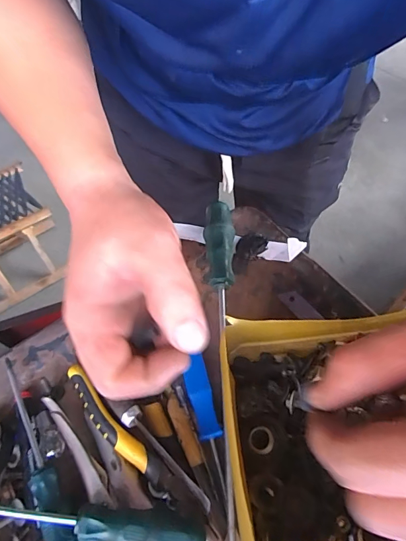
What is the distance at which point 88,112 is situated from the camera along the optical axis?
267 millimetres

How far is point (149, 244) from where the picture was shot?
202mm

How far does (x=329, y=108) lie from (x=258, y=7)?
0.306m

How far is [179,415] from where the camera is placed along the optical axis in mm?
317

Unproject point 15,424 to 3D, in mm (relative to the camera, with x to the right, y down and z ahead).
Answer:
(-164, 133, 327)

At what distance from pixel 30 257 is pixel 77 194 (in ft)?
3.980

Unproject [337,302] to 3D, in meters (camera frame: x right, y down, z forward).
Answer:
(0.128, 0.030, 0.359)

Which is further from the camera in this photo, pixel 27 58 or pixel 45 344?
pixel 45 344

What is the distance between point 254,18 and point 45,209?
0.964 metres

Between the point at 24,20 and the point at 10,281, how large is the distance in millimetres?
1171

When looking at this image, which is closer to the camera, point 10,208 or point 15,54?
point 15,54

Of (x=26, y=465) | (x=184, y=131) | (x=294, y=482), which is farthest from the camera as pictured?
(x=184, y=131)

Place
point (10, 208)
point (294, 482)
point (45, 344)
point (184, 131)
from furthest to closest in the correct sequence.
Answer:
point (10, 208), point (184, 131), point (45, 344), point (294, 482)

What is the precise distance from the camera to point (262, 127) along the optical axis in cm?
47.1

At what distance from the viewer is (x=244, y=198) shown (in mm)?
647

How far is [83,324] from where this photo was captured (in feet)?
0.679

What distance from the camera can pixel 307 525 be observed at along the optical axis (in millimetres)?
242

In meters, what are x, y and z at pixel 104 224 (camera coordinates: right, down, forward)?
(-0.058, -0.027, 0.215)

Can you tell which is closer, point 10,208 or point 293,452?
point 293,452

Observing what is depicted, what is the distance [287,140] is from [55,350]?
375 mm

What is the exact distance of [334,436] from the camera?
0.169 metres

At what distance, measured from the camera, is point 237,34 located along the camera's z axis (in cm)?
21.4

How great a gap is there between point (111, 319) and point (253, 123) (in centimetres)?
35.0
